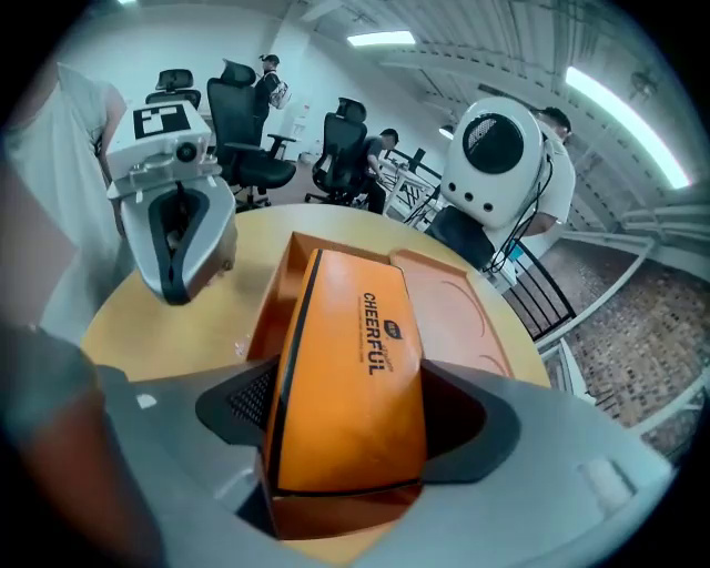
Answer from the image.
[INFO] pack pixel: (351, 366)
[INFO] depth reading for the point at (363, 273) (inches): 4.7
